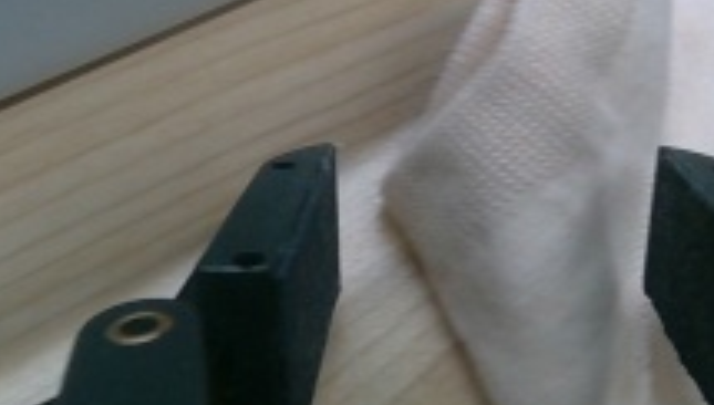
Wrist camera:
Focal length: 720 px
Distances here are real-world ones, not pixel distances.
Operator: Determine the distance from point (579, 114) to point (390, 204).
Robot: Roughly 4.0 centimetres.
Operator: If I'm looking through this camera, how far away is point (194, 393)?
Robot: I'd say 6.1 centimetres.
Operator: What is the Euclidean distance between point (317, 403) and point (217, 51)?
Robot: Around 6.8 centimetres.
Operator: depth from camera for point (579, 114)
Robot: Point (579, 114) sits about 9.2 centimetres away.
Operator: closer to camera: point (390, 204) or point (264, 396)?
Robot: Looks like point (264, 396).
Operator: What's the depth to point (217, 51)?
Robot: The depth is 13.8 centimetres.
